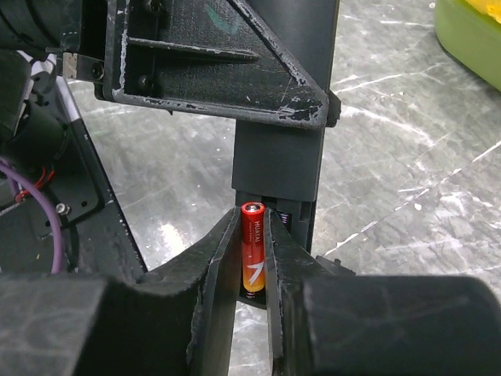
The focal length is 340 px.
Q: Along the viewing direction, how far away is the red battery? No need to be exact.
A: In this image, the depth of the red battery is roughly 6 inches.
